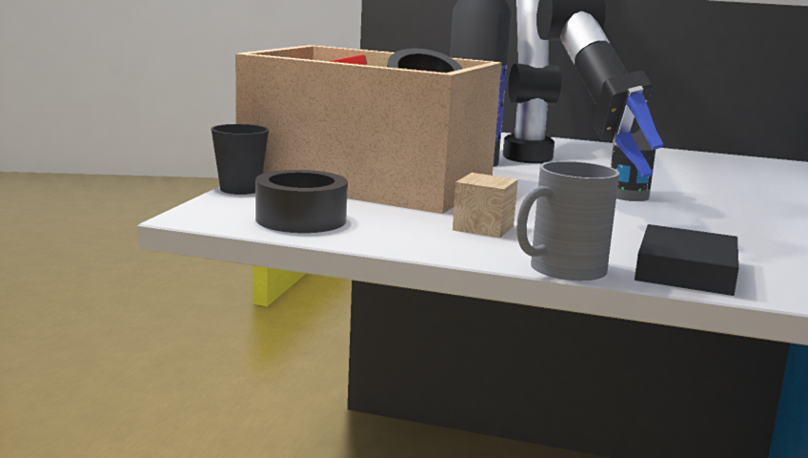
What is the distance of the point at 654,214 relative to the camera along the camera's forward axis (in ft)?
3.704

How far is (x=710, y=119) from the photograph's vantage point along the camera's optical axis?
5.092ft

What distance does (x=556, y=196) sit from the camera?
85.0cm

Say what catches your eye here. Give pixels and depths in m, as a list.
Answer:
- cup (239, 156): 1.096 m
- box (688, 260): 0.851 m

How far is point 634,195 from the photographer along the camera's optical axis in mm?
1186

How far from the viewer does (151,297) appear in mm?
2479

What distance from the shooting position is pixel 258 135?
1097mm

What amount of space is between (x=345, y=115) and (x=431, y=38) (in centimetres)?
60.3

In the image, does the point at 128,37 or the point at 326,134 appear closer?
the point at 326,134

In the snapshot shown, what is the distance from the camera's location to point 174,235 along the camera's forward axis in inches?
37.90

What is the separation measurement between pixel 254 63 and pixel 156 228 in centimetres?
28.1

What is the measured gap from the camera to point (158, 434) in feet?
5.800

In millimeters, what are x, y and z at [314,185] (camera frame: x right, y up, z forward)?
(-107, 52, 1046)

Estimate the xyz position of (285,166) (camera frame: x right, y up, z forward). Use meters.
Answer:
(-0.156, 0.082, 1.150)

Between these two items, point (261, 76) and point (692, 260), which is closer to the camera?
point (692, 260)

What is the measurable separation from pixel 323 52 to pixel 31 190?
261.4 centimetres

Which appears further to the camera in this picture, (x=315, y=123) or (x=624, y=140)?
(x=315, y=123)

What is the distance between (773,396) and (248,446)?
1.019 metres
